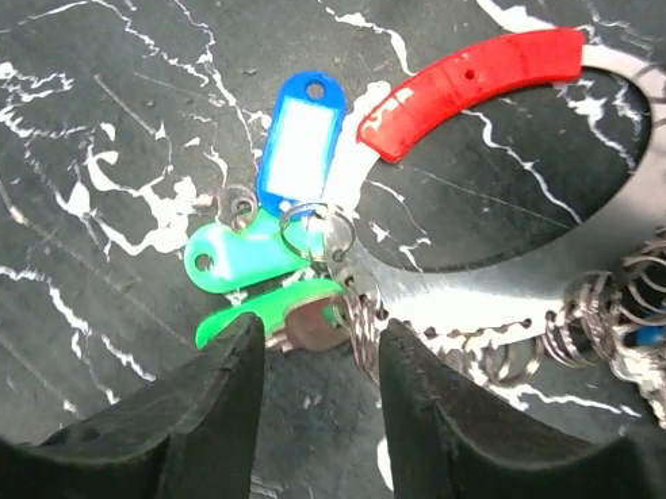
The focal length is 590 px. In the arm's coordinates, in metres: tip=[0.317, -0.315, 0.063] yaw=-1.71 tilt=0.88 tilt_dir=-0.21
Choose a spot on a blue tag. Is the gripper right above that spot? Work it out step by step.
Blue tag: pixel (312, 98)
Where the gripper would land: (310, 313)
Offset right in the image ~ 0.001 m
Offset up in the image ~ 0.068 m
Image right, in the arm's axes = (cos(yaw), sin(yaw)) = (cos(-1.71), sin(-1.71)) = (-0.139, -0.990)
Image up, in the arm's axes = (-sin(yaw), cos(yaw)) = (0.990, -0.139)
Move = offset right * image right + offset up * image up = 0.001 * (-0.139, -0.990) + 0.068 * (0.990, -0.139) = (0.067, -0.010) m
Target = tip + move = (0.317, -0.315) + (0.067, -0.010) = (0.384, -0.325) m
Length of the move = sqrt(0.067**2 + (-0.010)**2) = 0.068 m
Lined up (within 0.02 m)? 0.068 >= 0.02, so no
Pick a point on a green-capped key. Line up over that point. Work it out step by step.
Green-capped key: pixel (272, 303)
Where the gripper would land: (310, 313)
Offset right in the image ~ -0.011 m
Offset up in the image ~ 0.002 m
Image right, in the arm's axes = (cos(yaw), sin(yaw)) = (cos(-1.71), sin(-1.71)) = (-0.139, -0.990)
Image up, in the arm's axes = (-sin(yaw), cos(yaw)) = (0.990, -0.139)
Move = offset right * image right + offset up * image up = -0.011 * (-0.139, -0.990) + 0.002 * (0.990, -0.139) = (0.004, 0.011) m
Target = tip + move = (0.317, -0.315) + (0.004, 0.011) = (0.321, -0.304) m
Length of the move = sqrt(0.004**2 + 0.011**2) = 0.012 m
Already lined up (within 0.02 m)? 0.012 < 0.02, so yes
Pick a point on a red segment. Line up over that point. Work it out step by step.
Red segment: pixel (512, 61)
Where the gripper would land: (310, 313)
Offset right in the image ~ 0.065 m
Offset up in the image ~ 0.080 m
Image right, in the arm's axes = (cos(yaw), sin(yaw)) = (cos(-1.71), sin(-1.71)) = (-0.139, -0.990)
Image up, in the arm's axes = (-sin(yaw), cos(yaw)) = (0.990, -0.139)
Move = offset right * image right + offset up * image up = 0.065 * (-0.139, -0.990) + 0.080 * (0.990, -0.139) = (0.070, -0.075) m
Target = tip + move = (0.317, -0.315) + (0.070, -0.075) = (0.387, -0.390) m
Length of the move = sqrt(0.070**2 + (-0.075)**2) = 0.103 m
Already lined up (within 0.02 m)? 0.103 >= 0.02, so no
